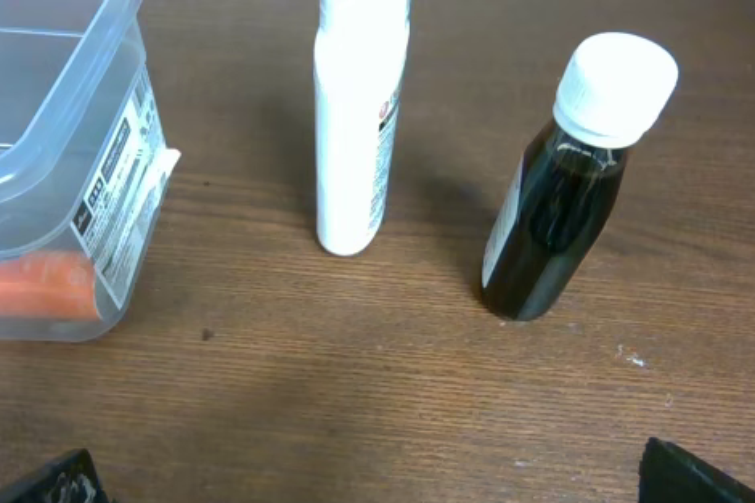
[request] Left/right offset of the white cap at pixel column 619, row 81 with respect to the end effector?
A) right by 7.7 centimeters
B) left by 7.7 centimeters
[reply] A
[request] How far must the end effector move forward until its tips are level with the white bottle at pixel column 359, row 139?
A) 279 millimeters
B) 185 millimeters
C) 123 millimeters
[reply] C
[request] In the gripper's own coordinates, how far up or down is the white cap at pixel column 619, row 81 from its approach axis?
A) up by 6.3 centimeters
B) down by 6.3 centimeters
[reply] A
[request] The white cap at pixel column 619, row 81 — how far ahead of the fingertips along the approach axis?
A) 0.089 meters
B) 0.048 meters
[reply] A
